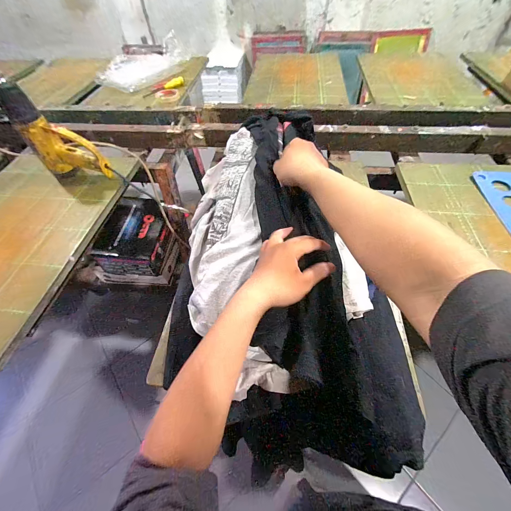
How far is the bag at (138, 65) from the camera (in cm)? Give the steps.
Opposite edges: (100, 84), (182, 46)
Real span ≈ 39.5 cm
Span in pixels = √((182 - 100)² + (84 - 46)²) = 90 px
Focal length ≈ 240 px
Distance from the camera = focal length · real span / span in pixels = 240 · 39.5 / 90 = 105.3 cm
